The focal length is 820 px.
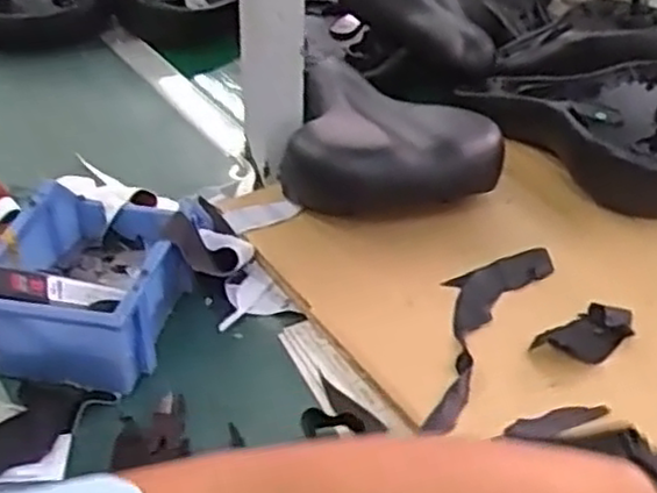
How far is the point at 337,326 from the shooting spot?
2.031 feet

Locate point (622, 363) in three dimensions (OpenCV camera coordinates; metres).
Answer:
(0.207, 0.082, 0.589)

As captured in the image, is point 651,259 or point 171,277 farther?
point 651,259

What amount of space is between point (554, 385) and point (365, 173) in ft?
0.725

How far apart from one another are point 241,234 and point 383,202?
0.402 feet

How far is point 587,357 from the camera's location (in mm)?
593

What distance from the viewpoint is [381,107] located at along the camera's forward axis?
0.747m

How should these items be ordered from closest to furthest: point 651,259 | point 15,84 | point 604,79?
1. point 651,259
2. point 604,79
3. point 15,84

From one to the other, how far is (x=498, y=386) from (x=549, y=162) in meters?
0.297

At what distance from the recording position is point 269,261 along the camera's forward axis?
67.8 cm

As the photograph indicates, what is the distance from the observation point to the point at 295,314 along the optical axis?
0.626 m

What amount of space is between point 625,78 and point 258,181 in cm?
37.1

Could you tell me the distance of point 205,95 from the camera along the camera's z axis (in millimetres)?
1047

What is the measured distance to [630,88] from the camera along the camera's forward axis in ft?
2.670

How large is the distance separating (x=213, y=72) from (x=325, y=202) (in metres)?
0.410

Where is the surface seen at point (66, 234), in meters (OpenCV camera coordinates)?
(-0.206, -0.010, 0.644)

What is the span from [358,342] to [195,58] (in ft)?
1.855

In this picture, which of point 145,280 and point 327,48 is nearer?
point 145,280

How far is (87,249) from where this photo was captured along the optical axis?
0.653 m

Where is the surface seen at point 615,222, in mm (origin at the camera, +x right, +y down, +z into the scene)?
(255, -21, 742)

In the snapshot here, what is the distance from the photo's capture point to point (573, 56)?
87.9 centimetres

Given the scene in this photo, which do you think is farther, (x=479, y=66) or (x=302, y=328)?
(x=479, y=66)

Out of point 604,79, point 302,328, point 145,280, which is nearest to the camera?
point 145,280
